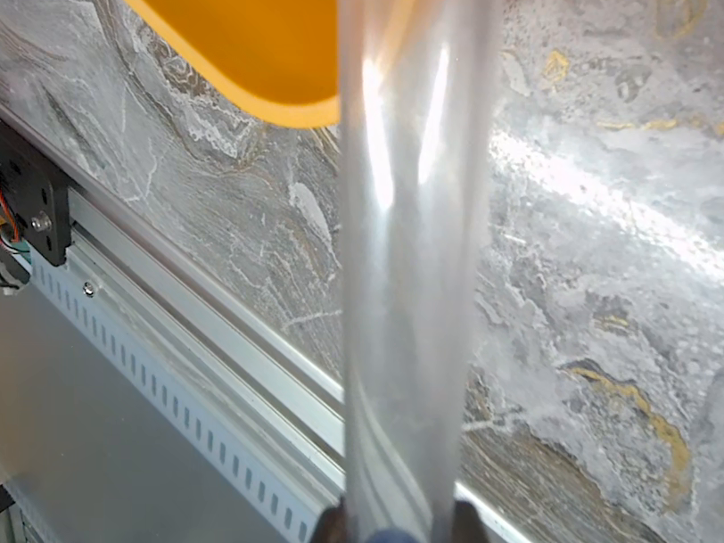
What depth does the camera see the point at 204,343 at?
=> 35.2 cm
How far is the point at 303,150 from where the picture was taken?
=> 24.2 cm
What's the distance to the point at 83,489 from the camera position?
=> 58.4 cm
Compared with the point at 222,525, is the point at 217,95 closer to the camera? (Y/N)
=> Y
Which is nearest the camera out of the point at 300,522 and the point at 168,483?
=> the point at 300,522
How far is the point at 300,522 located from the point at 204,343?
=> 10.7 cm
